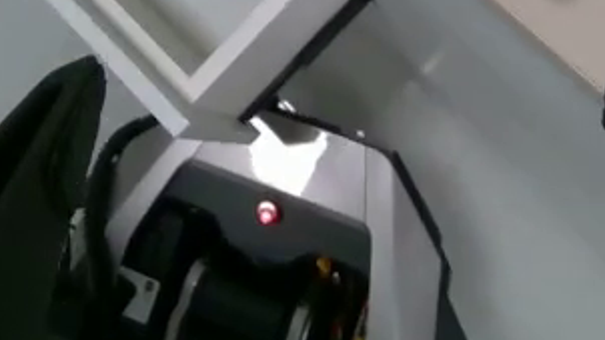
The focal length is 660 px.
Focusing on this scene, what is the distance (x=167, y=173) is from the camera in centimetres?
82.9

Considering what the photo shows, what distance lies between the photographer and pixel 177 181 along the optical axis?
32.64 inches

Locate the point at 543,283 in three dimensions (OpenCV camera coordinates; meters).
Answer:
(0.335, 0.156, 0.925)

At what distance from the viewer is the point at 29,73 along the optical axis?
3.669 ft

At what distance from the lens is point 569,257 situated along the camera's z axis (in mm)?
913

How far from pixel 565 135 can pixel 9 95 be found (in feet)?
3.26

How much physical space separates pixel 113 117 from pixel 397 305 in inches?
24.05

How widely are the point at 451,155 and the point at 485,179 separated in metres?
0.06

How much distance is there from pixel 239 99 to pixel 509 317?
1.799ft

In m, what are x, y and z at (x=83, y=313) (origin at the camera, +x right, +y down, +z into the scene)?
(-0.263, 0.169, 0.801)

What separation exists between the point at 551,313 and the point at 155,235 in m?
0.56

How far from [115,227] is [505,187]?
0.54 meters

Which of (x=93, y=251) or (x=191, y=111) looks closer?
(x=191, y=111)

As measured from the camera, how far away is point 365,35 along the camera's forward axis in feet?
3.15

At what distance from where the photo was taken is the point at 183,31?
2.262 feet

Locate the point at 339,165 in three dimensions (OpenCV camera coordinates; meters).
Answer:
(0.042, -0.007, 0.778)

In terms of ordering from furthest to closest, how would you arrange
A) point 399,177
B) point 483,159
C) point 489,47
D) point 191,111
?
1. point 483,159
2. point 399,177
3. point 191,111
4. point 489,47

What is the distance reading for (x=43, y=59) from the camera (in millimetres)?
1110

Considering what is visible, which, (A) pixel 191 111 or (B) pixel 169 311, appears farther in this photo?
(B) pixel 169 311

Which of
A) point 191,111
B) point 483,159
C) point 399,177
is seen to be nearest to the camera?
point 191,111

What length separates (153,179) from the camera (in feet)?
2.74

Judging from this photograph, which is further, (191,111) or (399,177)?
(399,177)

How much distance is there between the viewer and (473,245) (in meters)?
0.95
